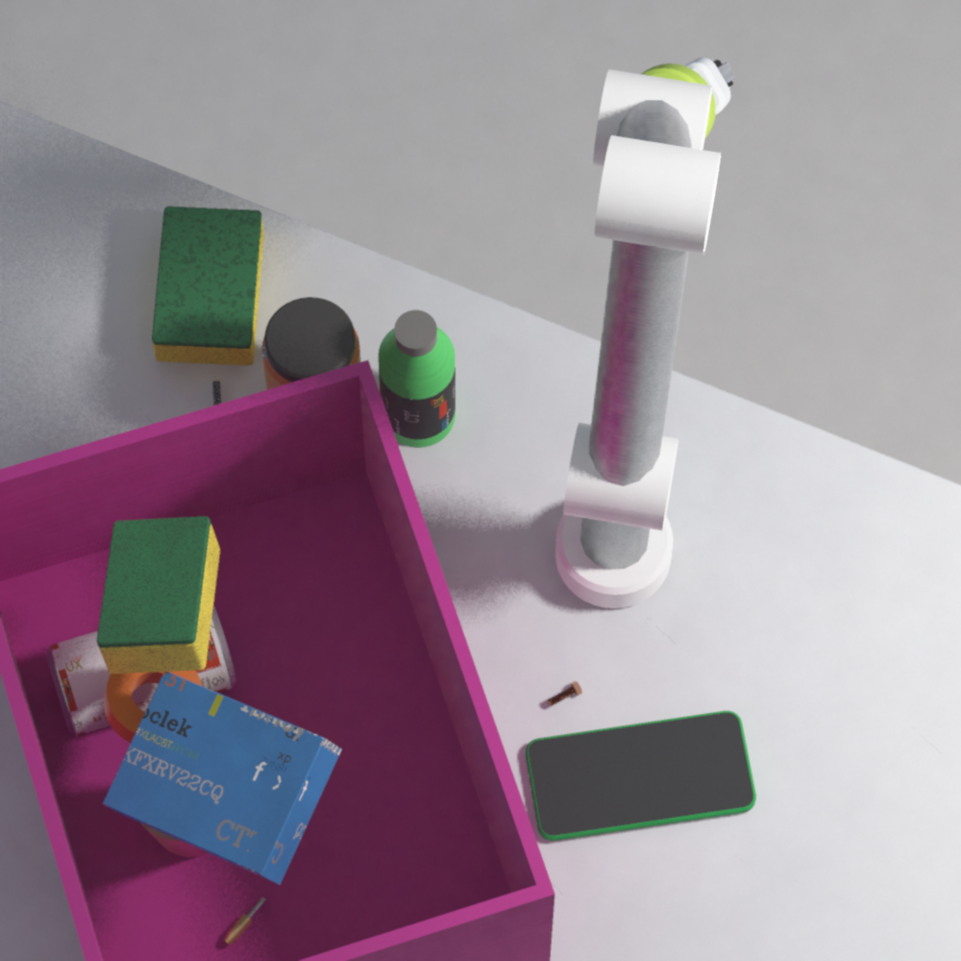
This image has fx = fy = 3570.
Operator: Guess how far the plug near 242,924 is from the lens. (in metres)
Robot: 2.5 m
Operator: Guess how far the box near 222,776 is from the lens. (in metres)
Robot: 2.4 m
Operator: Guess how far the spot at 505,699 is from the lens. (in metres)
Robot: 2.5 m
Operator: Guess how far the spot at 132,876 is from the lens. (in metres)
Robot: 2.5 m
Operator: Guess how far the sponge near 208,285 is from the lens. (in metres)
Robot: 2.6 m
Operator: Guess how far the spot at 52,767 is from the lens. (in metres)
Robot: 2.5 m
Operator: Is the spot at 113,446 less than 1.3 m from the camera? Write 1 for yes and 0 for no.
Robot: 0
